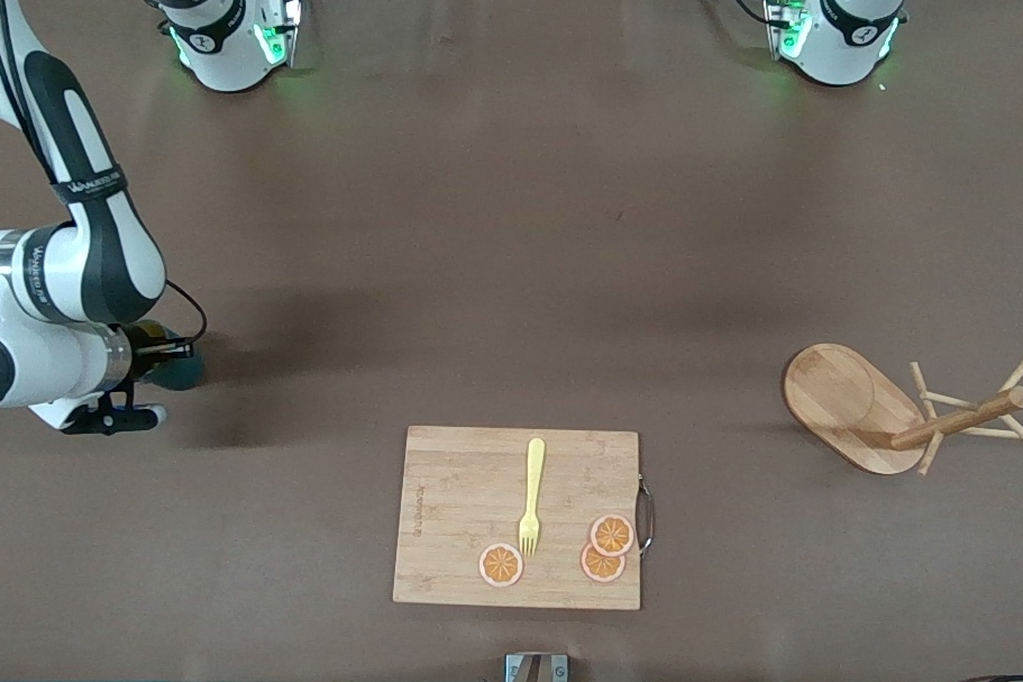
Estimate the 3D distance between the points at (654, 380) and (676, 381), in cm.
3.3
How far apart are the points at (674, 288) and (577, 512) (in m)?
0.37
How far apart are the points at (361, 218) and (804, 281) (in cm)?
71.0
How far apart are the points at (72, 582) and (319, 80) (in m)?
0.86
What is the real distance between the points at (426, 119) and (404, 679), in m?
0.86
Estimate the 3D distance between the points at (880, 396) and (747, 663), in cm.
41.8
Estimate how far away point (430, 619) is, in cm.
99.1
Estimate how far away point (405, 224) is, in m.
1.20
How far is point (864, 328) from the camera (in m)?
1.12
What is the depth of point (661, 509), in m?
1.03
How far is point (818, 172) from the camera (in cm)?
121.7
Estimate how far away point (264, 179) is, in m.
1.23
